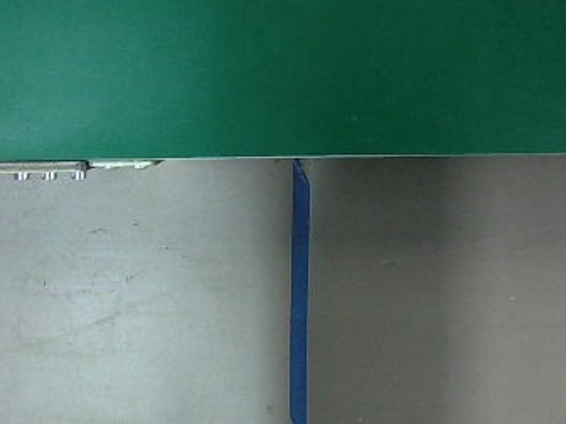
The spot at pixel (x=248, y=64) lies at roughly 376 mm from the camera.
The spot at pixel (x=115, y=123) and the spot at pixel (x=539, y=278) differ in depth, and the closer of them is the spot at pixel (x=115, y=123).
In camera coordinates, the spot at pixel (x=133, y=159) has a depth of 379 mm.
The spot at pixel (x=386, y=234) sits 461 mm from the camera.
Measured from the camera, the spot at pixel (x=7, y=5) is 368 mm away.
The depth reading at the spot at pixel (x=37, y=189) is 451 mm.
